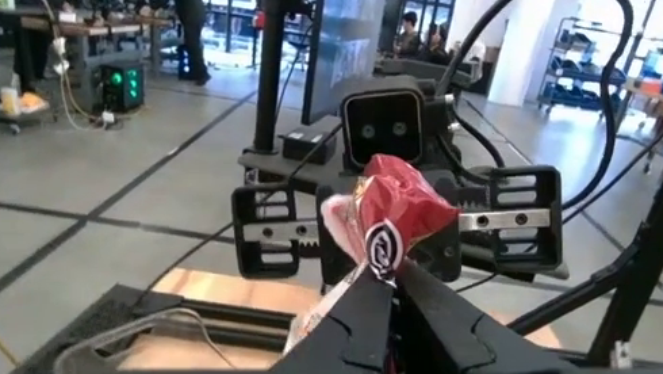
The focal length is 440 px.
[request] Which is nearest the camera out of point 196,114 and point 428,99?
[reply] point 428,99
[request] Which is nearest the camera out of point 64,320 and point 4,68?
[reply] point 64,320
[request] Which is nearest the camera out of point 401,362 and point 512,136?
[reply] point 401,362
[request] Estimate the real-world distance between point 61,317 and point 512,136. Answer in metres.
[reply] 4.37m
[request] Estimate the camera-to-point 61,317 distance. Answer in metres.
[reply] 1.83m
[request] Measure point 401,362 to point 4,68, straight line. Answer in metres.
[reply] 4.81m
